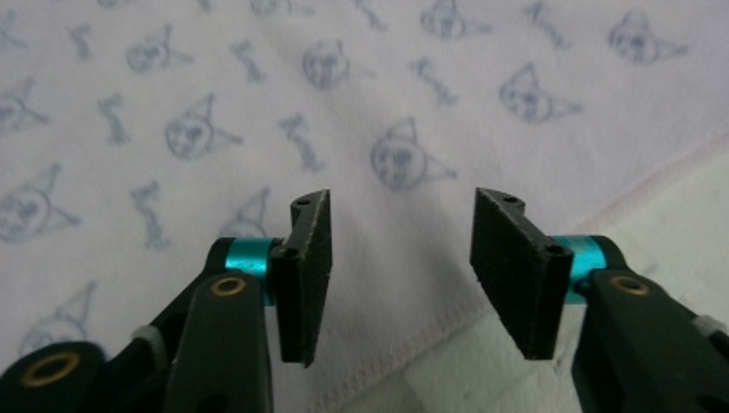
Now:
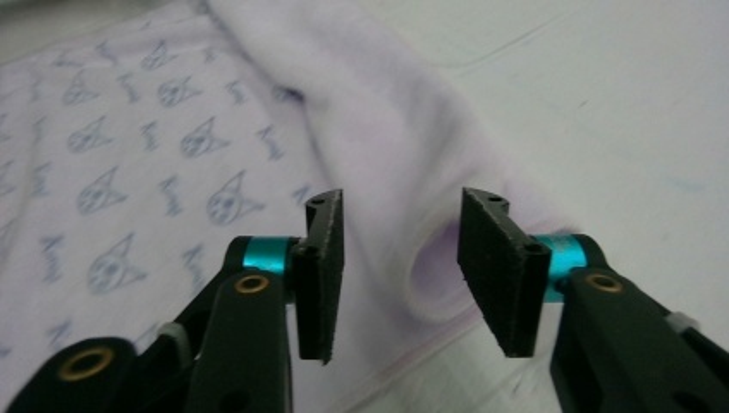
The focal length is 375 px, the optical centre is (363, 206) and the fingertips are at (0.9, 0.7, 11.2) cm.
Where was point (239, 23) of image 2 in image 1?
out of view
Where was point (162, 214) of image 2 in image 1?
[101, 142]
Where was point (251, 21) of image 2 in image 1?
out of view
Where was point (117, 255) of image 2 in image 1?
[38, 192]
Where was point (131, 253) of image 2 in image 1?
[58, 191]
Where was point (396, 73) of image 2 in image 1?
out of view
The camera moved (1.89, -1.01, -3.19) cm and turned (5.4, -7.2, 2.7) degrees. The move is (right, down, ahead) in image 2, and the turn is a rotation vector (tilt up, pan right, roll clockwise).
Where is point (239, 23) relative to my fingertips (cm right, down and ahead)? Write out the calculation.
In image 1: out of view, so can't triangulate
Estimated depth ≈ 26.0 cm
Right of the camera ≈ -8.7 cm
Down from the camera ≈ -12.8 cm
From the fingertips = (right, down, depth) - fingertips = (-8.7, -12.8, 26.0) - (0.9, 0.7, 11.2) = (-9.6, -13.5, 14.8) cm
Between the fingers? no
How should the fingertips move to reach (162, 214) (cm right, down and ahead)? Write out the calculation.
In image 1: (101, 142)
Lens distortion: small
Corrected for the turn = (101, 142) rotated by (-5.4, 7.2, -2.7) degrees = (166, 192)
Disparity in y = 192 - 214 = -22 px
Pixels from centre = 192 - 206 = -14 px
Depth = (focal length * move down - pixels from centre * move ahead) / disparity = (375 * (-1.01) - (-14) * (-3.19)) / (-22) = (-378.75 - 44.66) / (-22) = -423.41 / (-22) = 19.2 cm
Right of the camera = (x - centre x) * depth / focal length = (162 - 363) * 19.2 / 375 = -10.3 cm
Down from the camera = (y - centre y) * depth / focal length = (214 - 206) * 19.2 / 375 = 0.4 cm
From the fingertips = (right, down, depth) - fingertips = (-10.3, 0.4, 19.2) - (0.9, 0.7, 11.2) = (-11.2, -0.3, 8.0) cm
Between the fingers? no
